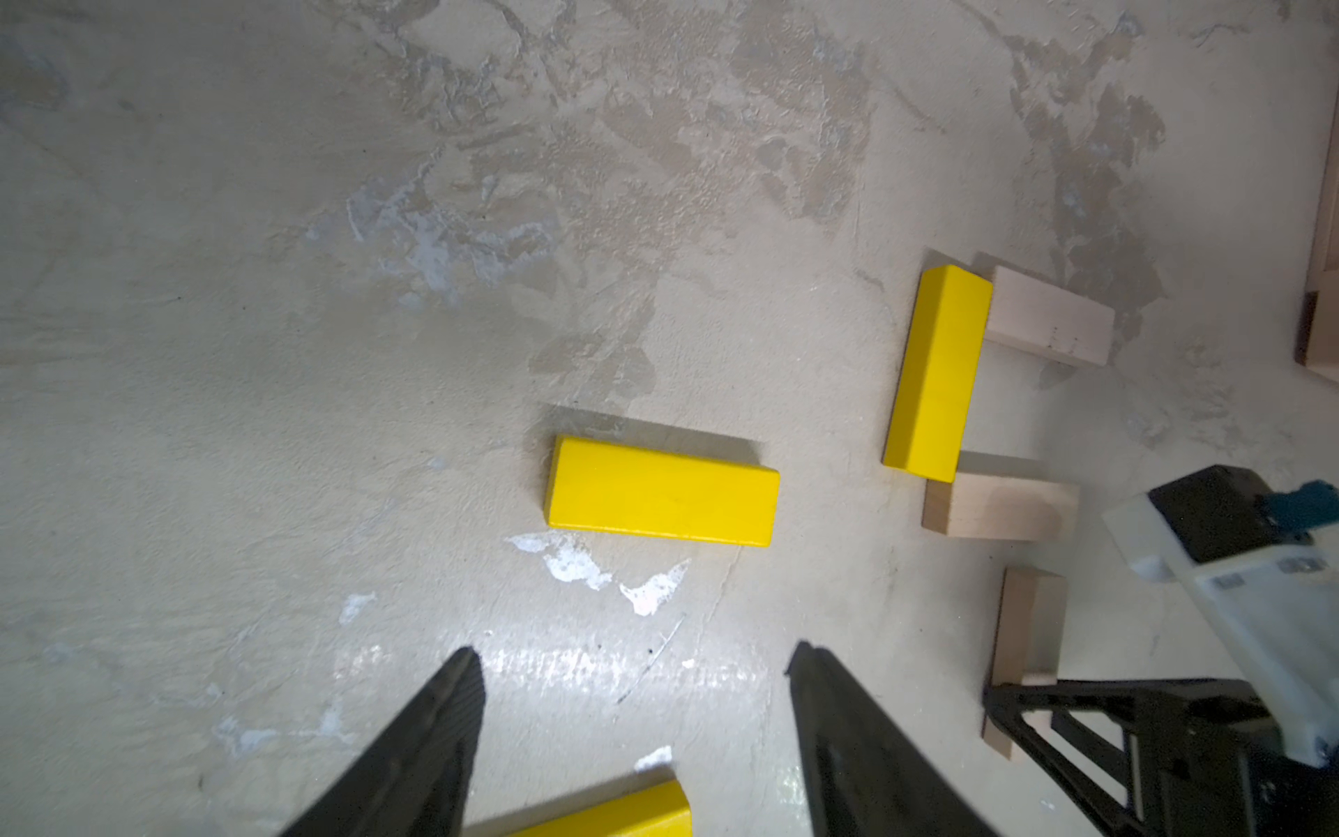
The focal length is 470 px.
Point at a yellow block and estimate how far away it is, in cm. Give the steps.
Location: (621, 489)
Edge pixels: (550, 480), (774, 515)
Size in pixels = sqrt((774 - 550)^2 + (515 - 480)^2) = 227 px
True size: about 9.0 cm
Distance = focal length * true size / size in pixels = 470 * 9.0 / 227 = 18.6 cm
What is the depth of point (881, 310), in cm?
22.3
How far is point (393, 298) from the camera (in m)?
0.160
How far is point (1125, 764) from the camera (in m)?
0.195
